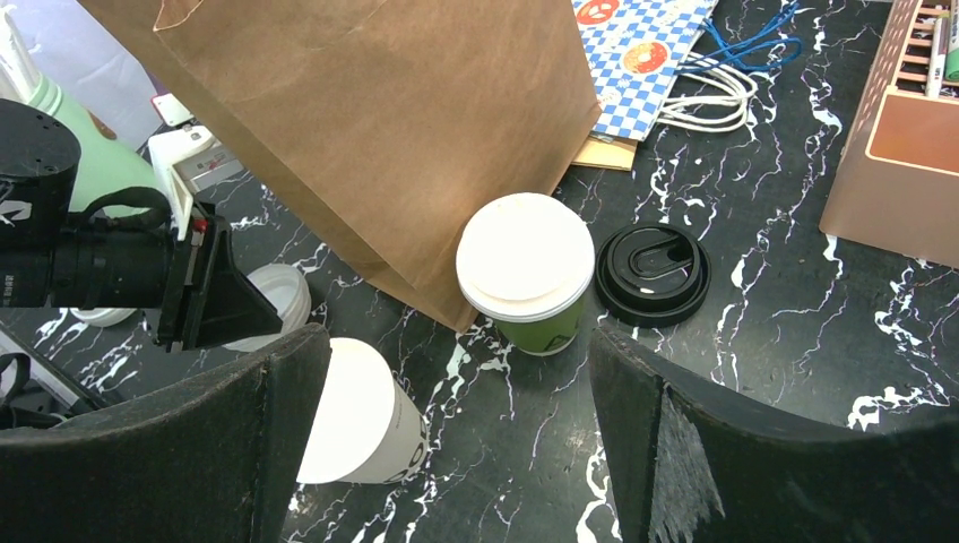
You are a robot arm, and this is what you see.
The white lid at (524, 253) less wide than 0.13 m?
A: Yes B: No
A
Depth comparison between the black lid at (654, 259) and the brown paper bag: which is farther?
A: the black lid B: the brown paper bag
A
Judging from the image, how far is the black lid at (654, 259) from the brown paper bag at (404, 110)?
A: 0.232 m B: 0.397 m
A
